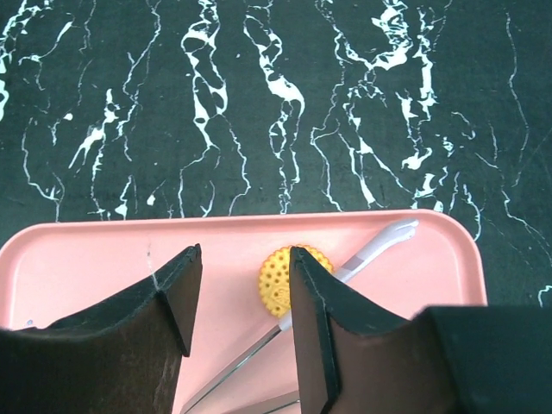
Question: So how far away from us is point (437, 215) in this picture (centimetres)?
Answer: 23.9 centimeters or so.

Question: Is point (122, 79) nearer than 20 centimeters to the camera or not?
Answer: No

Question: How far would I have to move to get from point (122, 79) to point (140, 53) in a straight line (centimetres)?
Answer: Close to 2.5 centimeters.

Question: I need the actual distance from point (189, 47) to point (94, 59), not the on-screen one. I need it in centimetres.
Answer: Estimated: 7.2 centimeters.

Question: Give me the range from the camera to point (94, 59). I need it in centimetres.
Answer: Close to 27.5 centimeters.

